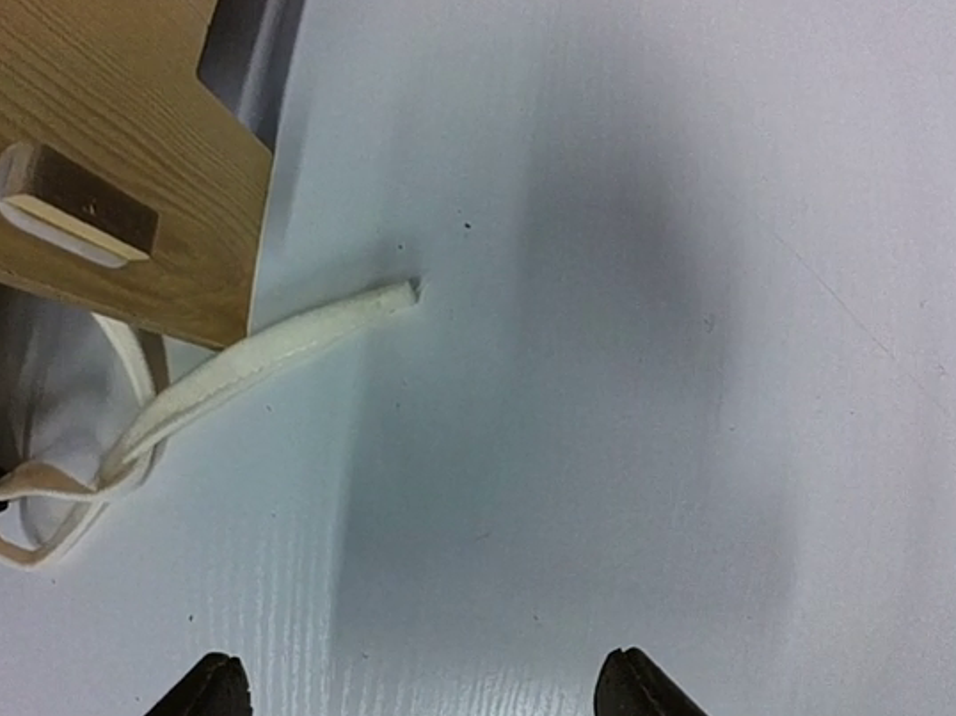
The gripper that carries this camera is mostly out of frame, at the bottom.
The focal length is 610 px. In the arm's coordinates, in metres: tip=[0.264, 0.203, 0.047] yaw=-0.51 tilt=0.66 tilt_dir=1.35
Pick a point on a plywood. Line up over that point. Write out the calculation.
Plywood: pixel (63, 48)
Going straight down, the gripper lands at: (472, 615)
Gap right in the image: about -0.058 m
Gap up in the image: about 0.111 m
Image right, in the arm's axes = (cos(yaw), sin(yaw)) = (cos(-0.51), sin(-0.51)) = (0.873, -0.488)
Image up, in the arm's axes = (-sin(yaw), cos(yaw)) = (0.488, 0.873)
Move = gap right * image right + gap up * image up = -0.058 * (0.873, -0.488) + 0.111 * (0.488, 0.873) = (0.004, 0.125) m
Goal = tip + move = (0.264, 0.203) + (0.004, 0.125) = (0.268, 0.328) m
Distance to move = sqrt(0.004^2 + 0.125^2) = 0.125 m
Already lined up (within 0.02 m)? 0.125 >= 0.02, so no
